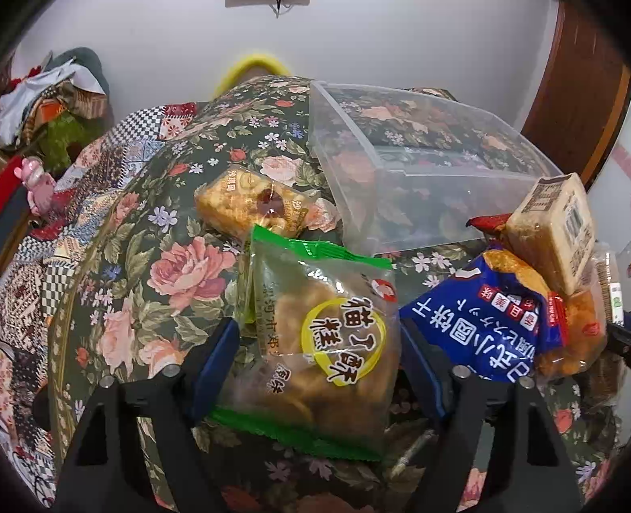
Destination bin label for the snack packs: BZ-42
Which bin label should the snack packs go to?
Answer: BZ-42
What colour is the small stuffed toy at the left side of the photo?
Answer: The small stuffed toy is pink.
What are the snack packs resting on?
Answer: A dark floral fabric cover
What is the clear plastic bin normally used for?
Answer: It is normally used for storing or carrying things.
Range to the spot seen at (253,205), in m? Number only.
Answer: 0.160
So how far away from us is the blue chip bag seen at (493,318) in this picture, in m? Number only.
Answer: 0.086
